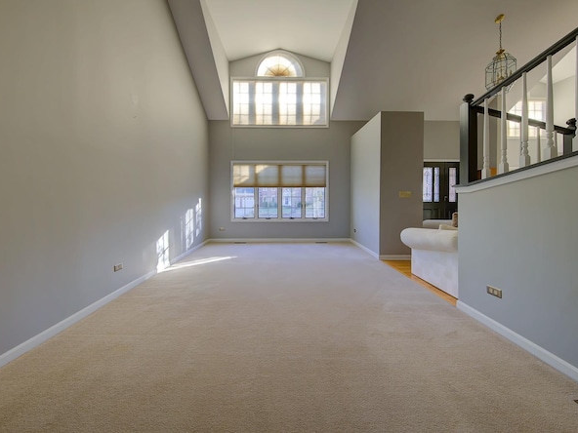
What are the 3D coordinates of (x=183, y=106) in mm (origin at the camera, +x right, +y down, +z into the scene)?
(-2020, -2096, 6321)

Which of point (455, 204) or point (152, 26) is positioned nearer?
point (152, 26)

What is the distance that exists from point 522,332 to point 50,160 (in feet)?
12.2

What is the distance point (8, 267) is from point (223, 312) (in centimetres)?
163

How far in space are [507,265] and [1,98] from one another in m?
3.67

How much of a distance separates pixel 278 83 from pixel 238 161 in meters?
2.29

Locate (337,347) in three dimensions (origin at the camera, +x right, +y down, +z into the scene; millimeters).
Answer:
(341, 925, 2326)

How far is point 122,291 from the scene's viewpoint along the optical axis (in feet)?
12.3

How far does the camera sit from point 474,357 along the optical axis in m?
2.17

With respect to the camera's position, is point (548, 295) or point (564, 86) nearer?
point (548, 295)

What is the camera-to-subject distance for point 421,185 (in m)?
6.15

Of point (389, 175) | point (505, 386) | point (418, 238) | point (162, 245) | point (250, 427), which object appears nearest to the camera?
point (250, 427)

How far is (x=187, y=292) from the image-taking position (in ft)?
12.6

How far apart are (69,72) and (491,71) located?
23.3ft

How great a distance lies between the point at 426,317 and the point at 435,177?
22.4 ft

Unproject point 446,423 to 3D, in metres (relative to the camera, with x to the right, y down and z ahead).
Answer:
(0.72, 0.95, 1.51)

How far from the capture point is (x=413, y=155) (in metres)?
6.07

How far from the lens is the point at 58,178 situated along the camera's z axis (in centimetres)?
269

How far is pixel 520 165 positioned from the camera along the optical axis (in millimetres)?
2449

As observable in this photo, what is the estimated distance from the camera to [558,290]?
2.00 meters

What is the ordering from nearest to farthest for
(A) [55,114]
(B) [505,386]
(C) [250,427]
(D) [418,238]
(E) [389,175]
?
1. (C) [250,427]
2. (B) [505,386]
3. (A) [55,114]
4. (D) [418,238]
5. (E) [389,175]

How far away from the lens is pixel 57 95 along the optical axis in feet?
8.80
